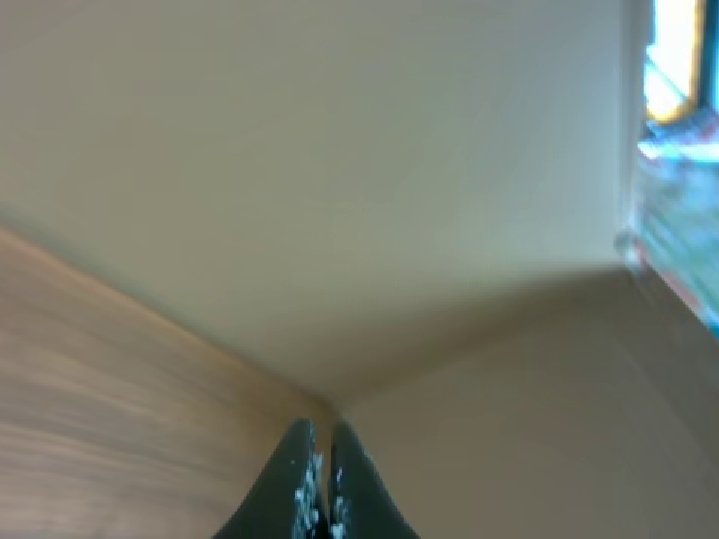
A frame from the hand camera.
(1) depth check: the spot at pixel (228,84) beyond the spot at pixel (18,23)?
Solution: yes
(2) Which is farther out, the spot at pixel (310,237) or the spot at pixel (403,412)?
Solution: spot at pixel (403,412)
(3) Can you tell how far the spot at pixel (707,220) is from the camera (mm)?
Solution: 1722
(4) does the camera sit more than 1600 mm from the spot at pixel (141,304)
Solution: no
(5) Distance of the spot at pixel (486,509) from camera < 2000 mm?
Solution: yes
